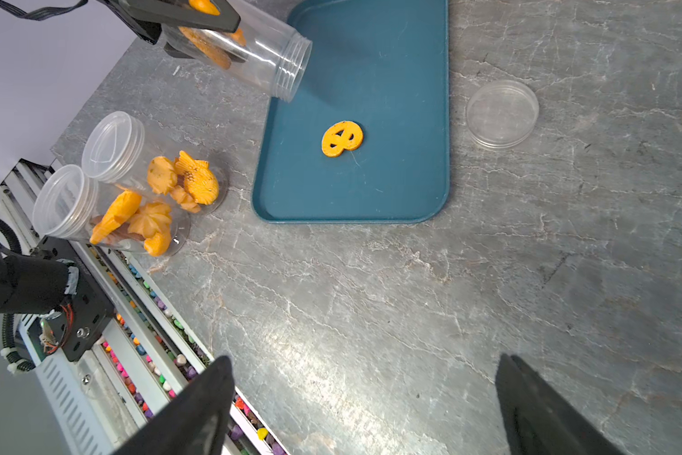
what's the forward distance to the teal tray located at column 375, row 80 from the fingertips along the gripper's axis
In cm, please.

32.2 centimetres

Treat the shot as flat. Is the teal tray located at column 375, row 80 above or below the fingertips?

above

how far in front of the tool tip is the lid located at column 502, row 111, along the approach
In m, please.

0.249 metres

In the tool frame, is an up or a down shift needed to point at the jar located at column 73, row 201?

down

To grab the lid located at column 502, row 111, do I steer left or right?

right

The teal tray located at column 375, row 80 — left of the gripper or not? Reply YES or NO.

NO

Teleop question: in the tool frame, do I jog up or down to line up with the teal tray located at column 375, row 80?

up

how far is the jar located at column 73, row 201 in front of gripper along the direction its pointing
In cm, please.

18.1 centimetres

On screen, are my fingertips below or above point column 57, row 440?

above

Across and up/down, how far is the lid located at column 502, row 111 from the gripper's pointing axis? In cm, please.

right by 13.6 centimetres, up by 2.8 centimetres

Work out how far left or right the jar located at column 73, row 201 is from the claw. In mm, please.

left by 264 millimetres

